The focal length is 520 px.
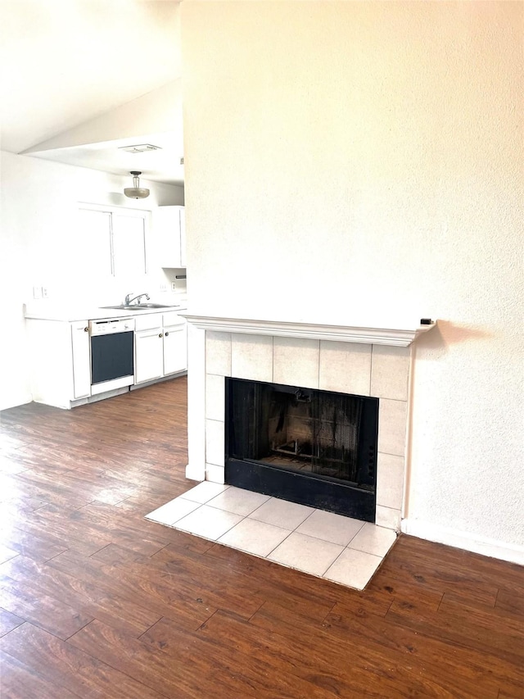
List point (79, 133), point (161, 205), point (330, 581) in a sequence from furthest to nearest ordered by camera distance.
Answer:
point (161, 205) > point (79, 133) > point (330, 581)

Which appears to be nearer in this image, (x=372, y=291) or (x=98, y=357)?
(x=372, y=291)

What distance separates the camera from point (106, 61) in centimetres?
336

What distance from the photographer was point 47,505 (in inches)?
114

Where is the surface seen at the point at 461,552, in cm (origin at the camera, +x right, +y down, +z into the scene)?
(94, 95, 244)

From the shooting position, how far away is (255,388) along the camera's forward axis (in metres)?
3.05

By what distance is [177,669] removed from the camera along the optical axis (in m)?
1.73

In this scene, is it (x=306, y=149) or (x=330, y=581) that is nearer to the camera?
(x=330, y=581)

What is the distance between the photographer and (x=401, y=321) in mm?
2516

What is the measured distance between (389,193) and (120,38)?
1974 mm

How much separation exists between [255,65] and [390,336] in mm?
1584

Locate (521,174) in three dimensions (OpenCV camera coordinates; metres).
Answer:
(1.08, -0.73, 2.17)

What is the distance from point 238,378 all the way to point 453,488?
1.29 metres

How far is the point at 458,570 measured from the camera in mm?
2297

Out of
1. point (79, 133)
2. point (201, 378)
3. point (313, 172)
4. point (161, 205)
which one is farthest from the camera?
point (161, 205)

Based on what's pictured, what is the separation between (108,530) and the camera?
2615 mm

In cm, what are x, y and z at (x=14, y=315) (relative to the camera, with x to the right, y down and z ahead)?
(-223, -31, 468)

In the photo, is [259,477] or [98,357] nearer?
[259,477]

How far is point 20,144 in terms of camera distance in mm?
4359

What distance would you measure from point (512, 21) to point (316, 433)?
210cm

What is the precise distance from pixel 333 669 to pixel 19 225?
14.2 ft

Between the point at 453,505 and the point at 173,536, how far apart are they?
4.50ft

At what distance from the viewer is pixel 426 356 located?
8.15 feet
